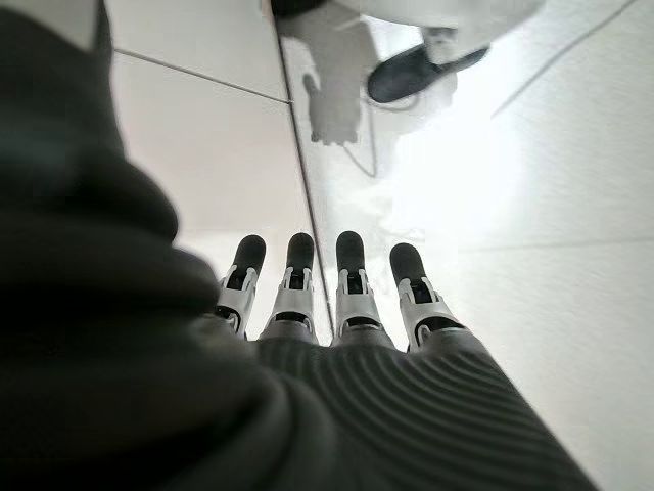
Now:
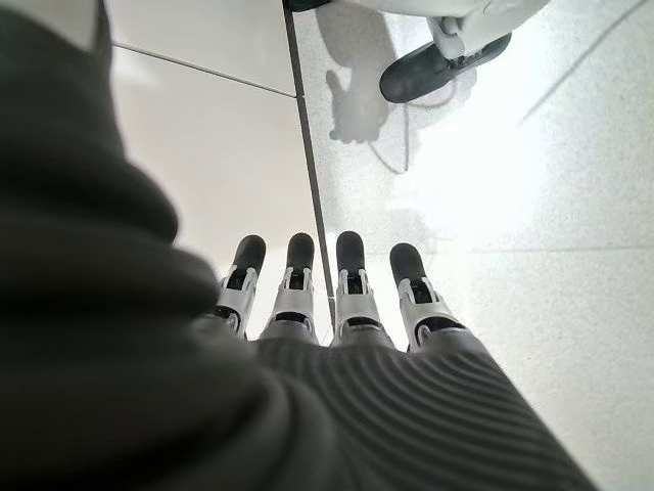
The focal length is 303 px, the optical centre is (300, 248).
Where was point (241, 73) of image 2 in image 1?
[232, 76]
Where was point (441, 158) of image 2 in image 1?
[426, 160]
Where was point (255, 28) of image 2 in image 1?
[244, 33]
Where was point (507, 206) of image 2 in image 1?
[491, 205]
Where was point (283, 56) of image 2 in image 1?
[270, 62]
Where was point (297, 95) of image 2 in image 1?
[288, 100]
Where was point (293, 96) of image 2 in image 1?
[283, 101]
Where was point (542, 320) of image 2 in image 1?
[529, 315]
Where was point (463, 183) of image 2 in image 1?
[448, 185]
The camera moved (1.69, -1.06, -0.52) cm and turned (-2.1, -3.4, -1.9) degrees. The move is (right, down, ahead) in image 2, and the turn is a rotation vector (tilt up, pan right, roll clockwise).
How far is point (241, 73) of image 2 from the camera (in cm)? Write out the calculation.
Same point in image 1: (232, 76)
Lens distortion: small
Corrected for the turn = (232, 76) rotated by (2.1, 3.4, 1.9) degrees = (255, 61)
Shift in x = 255 - 241 = 14 px
Pixels from centre = 255 - 300 = -45 px
Depth = (focal length · move right - pixels from centre · move ahead) / shift = (303 · 1.69 - (-45) · (-0.52)) / 14 = (512.07 - 23.4) / 14 = 488.67 / 14 = 34.9 cm
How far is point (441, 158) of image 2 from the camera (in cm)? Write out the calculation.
Same point in image 1: (426, 160)
Lens distortion: small
Corrected for the turn = (426, 160) rotated by (2.1, 3.4, 1.9) degrees = (452, 150)
Shift in x = 452 - 441 = 11 px
Pixels from centre = 452 - 300 = 152 px
Depth = (focal length · move right - pixels from centre · move ahead) / shift = (303 · 1.69 - 152 · (-0.52)) / 11 = (512.07 - (-79.04)) / 11 = 591.11 / 11 = 53.7 cm
